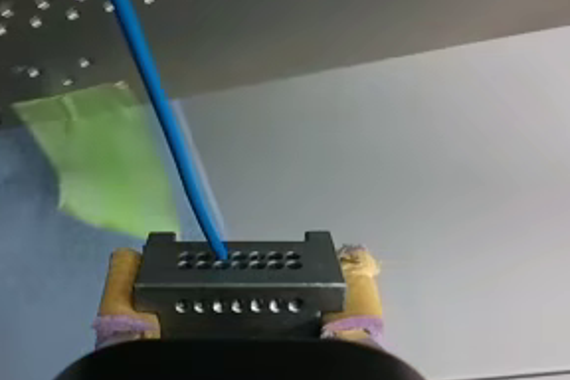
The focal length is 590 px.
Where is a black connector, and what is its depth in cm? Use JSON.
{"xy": [238, 274], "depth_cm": 11.7}
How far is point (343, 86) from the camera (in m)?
0.349
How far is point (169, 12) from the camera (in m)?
0.296
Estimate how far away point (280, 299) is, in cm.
11.5
